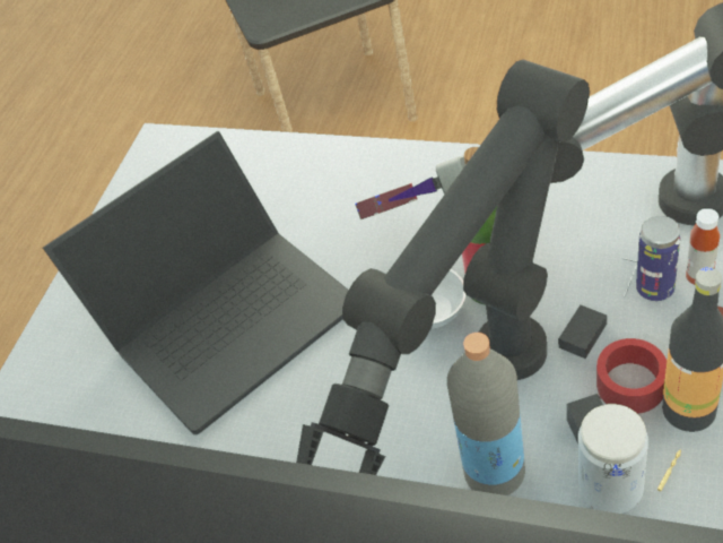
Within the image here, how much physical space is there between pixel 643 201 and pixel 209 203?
0.743 metres

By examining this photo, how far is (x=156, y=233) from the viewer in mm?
1652

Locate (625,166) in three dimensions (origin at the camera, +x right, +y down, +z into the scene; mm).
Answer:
(470, -186, 1741)

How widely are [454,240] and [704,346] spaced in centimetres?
34.7

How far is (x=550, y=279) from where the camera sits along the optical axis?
5.273 feet

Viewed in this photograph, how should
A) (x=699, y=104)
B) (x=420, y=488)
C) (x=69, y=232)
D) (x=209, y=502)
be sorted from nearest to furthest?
(x=420, y=488) → (x=209, y=502) → (x=699, y=104) → (x=69, y=232)

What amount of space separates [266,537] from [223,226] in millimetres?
882

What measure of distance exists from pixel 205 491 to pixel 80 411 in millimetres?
812

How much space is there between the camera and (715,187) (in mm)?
1613

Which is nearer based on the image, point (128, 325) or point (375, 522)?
point (375, 522)

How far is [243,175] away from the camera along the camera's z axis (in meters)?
1.713

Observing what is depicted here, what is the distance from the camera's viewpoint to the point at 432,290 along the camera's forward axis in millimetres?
1254

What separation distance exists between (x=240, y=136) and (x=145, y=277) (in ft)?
1.442

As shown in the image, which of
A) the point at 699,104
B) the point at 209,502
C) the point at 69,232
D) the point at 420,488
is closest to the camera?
the point at 420,488

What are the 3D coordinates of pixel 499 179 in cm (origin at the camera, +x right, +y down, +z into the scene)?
(17.4, -11.6, 123.8)

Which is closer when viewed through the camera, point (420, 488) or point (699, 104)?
point (420, 488)

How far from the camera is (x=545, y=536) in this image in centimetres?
75.0

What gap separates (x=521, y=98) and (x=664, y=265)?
40.3 centimetres

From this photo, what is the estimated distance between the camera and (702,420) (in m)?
1.365

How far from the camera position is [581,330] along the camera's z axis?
150.1cm

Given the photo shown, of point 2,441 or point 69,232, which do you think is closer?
point 2,441

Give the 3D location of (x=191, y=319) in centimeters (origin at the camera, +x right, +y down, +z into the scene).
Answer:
(-28.5, 8.1, 166.9)

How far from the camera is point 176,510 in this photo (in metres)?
0.907
